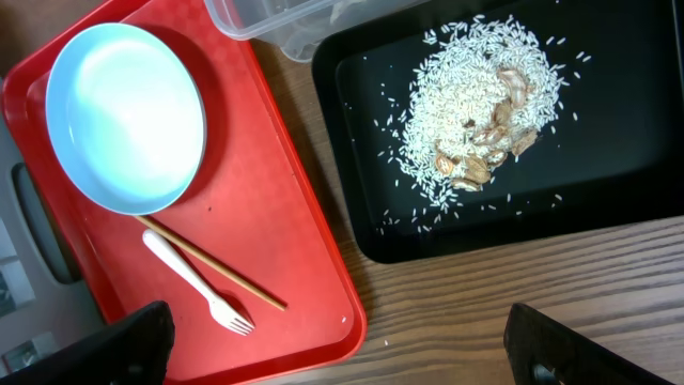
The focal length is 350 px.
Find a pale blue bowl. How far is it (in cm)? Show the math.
Position in the image: (124, 110)
Endpoints: (81, 32), (168, 205)
Size in pixels = √((168 - 81)² + (205 - 32)²) = 194 px
Physical size ≈ 18.3 cm
Depth = focal length × physical size / size in pixels = 350 × 18.3 / 194 = 33.0 cm
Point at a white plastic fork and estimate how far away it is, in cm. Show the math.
Position in the image: (224, 313)
Endpoints: (143, 234), (245, 334)
Size in pixels = √((245 - 143)² + (334 - 234)²) = 143 px
Physical size ≈ 15.4 cm
Depth = focal length × physical size / size in pixels = 350 × 15.4 / 143 = 37.7 cm
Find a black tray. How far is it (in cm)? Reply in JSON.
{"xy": [613, 172], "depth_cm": 26.6}
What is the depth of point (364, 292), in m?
0.335
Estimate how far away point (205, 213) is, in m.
0.358
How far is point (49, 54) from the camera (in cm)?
35.4
